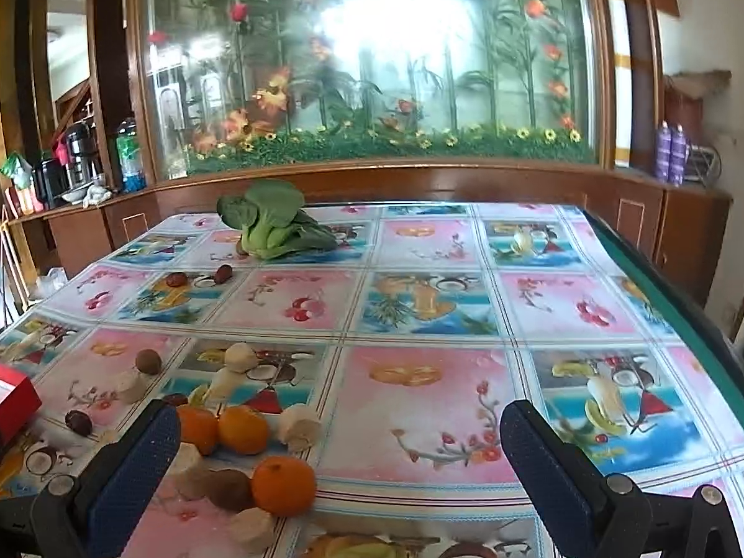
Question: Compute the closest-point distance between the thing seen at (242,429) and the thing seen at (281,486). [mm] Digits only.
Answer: 30

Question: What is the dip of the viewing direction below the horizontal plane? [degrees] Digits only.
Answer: 26

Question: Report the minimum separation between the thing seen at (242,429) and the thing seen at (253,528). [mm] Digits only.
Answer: 43

